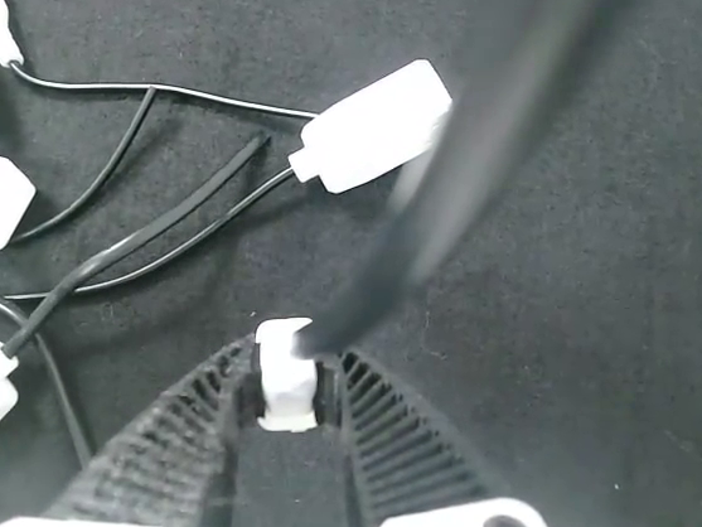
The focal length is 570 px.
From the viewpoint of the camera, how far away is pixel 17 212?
0.642ft

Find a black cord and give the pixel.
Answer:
(459, 156)

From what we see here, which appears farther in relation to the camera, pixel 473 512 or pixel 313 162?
pixel 313 162

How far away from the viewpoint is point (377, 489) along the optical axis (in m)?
0.085

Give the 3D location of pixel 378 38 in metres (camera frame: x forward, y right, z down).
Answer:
(0.214, 0.010, -0.084)

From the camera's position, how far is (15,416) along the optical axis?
18.9 centimetres

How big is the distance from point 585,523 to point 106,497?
0.153m

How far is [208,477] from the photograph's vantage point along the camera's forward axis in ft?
0.280

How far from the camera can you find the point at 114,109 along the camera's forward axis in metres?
0.210

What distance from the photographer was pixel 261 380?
0.119 m

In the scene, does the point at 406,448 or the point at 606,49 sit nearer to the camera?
the point at 406,448

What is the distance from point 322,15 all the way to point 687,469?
0.649ft

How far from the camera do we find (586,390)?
0.617 ft

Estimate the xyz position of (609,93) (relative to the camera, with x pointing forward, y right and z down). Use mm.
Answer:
(207, 91, -60)

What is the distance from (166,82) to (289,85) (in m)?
0.046

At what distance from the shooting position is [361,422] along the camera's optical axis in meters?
0.099

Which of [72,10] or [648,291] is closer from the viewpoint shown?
[648,291]

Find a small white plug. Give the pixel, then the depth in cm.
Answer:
(285, 397), 12.0 cm

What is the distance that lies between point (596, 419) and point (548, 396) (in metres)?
0.016
